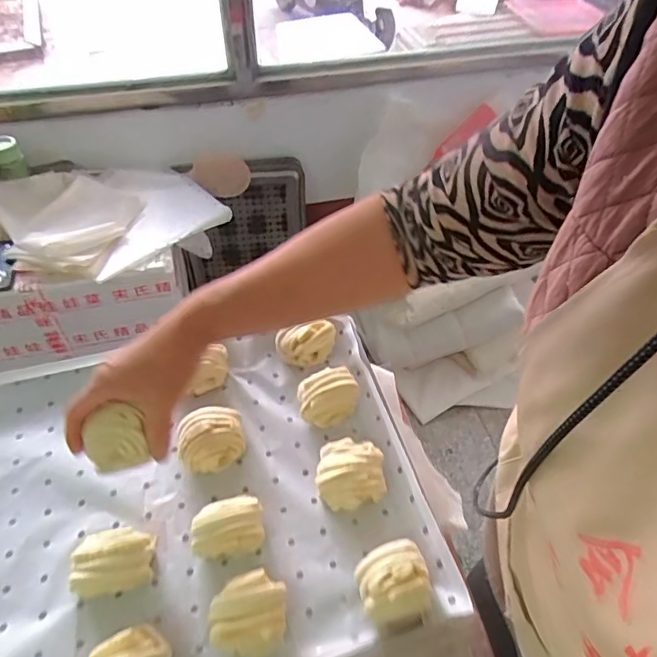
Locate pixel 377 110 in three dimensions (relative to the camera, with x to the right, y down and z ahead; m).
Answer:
(0.143, -0.634, 1.520)

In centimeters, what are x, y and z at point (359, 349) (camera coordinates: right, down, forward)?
(3.9, 2.6, 65.0)

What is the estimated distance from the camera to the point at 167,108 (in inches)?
54.37

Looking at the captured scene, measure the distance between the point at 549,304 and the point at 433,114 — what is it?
4.502 feet

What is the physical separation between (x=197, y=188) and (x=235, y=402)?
93.8 cm

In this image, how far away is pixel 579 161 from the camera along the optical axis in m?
0.274

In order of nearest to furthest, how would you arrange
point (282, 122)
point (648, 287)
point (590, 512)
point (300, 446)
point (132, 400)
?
1. point (648, 287)
2. point (590, 512)
3. point (132, 400)
4. point (300, 446)
5. point (282, 122)

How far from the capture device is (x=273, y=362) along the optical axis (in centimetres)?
65.8

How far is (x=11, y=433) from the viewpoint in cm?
59.6

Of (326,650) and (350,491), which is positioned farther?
(350,491)

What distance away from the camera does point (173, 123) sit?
1.404 m

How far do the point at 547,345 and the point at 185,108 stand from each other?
136.6 cm

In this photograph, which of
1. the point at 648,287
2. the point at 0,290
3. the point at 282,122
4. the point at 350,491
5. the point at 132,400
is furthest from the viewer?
the point at 282,122

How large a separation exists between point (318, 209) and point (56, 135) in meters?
0.747

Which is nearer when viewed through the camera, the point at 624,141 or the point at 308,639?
the point at 624,141

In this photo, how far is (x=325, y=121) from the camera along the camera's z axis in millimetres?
1493

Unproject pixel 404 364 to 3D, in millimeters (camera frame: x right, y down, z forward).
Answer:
(229, 109, 1588)

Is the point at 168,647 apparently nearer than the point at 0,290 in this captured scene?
Yes

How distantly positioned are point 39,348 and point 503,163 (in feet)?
4.038

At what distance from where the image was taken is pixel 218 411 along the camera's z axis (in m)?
0.569

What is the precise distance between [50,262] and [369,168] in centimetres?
86.5

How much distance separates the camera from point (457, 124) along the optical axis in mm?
1545

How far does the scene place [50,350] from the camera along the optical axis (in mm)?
1257
